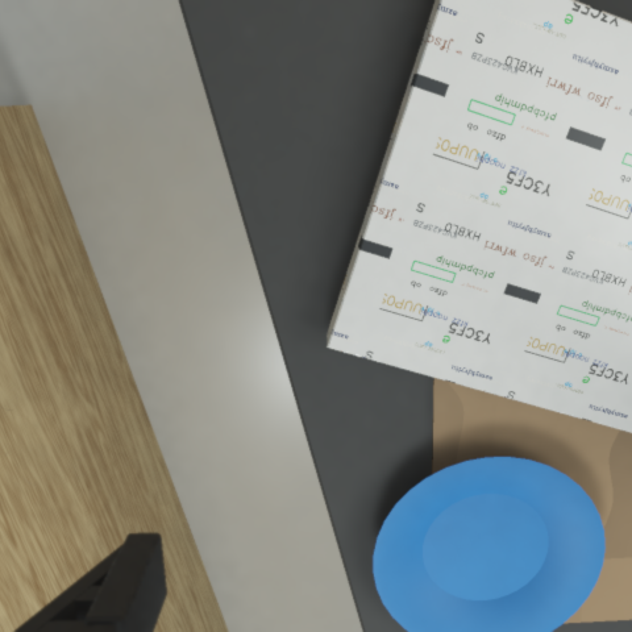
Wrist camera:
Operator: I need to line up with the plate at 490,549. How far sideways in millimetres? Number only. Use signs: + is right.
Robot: +79
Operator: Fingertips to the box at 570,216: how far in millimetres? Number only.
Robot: 255
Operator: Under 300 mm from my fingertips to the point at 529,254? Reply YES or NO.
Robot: YES
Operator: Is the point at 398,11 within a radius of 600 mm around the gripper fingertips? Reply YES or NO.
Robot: YES
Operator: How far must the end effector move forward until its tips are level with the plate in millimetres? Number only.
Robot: 254
